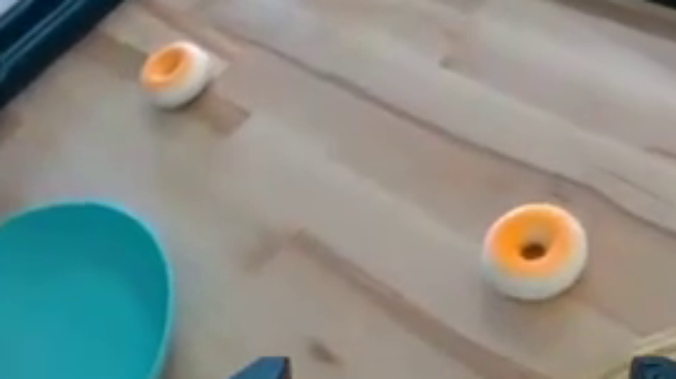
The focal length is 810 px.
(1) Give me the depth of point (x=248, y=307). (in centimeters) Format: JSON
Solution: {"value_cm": 43.6}
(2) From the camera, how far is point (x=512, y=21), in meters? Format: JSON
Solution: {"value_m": 0.499}
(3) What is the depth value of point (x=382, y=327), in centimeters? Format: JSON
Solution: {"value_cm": 39.7}
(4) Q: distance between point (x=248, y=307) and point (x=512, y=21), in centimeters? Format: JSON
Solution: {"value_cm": 23.5}
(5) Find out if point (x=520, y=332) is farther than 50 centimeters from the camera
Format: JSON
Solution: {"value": false}
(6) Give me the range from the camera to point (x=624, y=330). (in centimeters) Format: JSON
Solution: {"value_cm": 35.0}
